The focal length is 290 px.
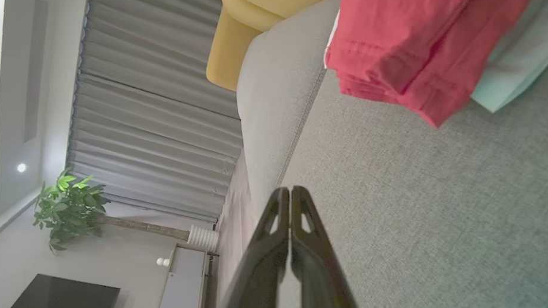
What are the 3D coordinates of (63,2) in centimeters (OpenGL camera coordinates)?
(-217.3, 156.7, -313.1)

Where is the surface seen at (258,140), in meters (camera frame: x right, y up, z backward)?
(-0.040, 0.037, -0.792)

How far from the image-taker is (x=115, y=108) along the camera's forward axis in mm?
3572

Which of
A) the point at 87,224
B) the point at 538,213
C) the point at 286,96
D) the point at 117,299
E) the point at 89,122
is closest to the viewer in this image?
the point at 538,213

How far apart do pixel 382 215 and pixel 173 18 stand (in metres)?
3.689

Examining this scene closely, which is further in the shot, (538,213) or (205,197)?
(205,197)

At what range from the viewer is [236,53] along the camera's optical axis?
8.798 feet

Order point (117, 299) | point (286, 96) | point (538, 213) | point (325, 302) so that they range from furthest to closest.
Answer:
point (117, 299) → point (286, 96) → point (538, 213) → point (325, 302)

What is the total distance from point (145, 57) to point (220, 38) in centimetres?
129.0

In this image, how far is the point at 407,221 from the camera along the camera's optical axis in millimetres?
168

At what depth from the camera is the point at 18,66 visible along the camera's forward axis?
2837 mm

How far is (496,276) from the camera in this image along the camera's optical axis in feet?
0.378

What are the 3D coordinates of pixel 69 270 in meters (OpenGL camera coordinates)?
(-1.951, -1.118, -2.757)

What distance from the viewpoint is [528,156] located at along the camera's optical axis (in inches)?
4.64

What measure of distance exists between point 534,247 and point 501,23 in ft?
0.299

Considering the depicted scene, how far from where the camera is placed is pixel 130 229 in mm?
3550

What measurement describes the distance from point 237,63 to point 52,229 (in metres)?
2.560

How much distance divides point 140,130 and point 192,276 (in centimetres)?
193.6

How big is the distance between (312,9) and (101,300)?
2.885 metres

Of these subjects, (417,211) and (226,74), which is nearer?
(417,211)

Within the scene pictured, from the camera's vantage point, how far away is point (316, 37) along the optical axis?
1.982 feet

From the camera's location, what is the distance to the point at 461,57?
0.404ft

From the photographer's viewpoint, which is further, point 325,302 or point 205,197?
point 205,197
